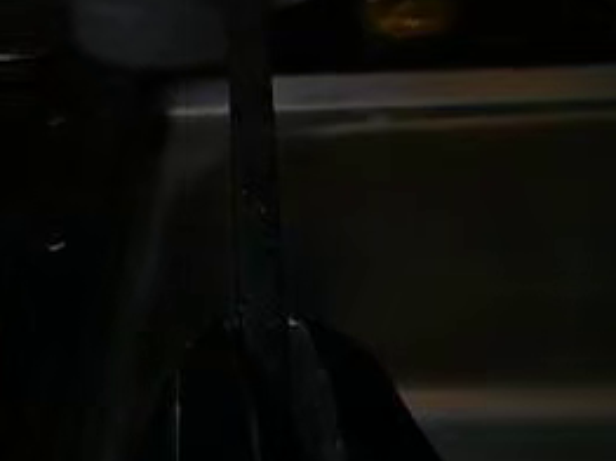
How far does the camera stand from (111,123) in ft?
1.405

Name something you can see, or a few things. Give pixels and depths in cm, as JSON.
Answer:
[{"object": "thin dark rod-like utensil", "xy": [250, 102], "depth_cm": 11.5}]

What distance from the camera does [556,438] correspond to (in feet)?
1.789

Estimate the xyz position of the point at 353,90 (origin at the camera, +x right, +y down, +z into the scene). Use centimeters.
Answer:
(2.2, -7.1, 48.3)

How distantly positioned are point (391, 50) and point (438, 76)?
27mm

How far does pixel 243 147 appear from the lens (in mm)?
113

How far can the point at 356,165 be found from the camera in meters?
0.483

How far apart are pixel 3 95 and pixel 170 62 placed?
3.27 inches

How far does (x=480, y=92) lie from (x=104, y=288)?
0.766 ft

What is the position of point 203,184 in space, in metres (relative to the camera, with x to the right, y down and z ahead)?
(-0.050, -0.022, 0.449)

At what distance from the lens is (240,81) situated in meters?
0.116

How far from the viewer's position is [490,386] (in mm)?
553

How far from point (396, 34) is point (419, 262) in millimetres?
119

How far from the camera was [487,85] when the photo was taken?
19.19 inches

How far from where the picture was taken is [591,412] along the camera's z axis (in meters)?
0.553

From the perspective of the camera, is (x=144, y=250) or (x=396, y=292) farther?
(x=396, y=292)
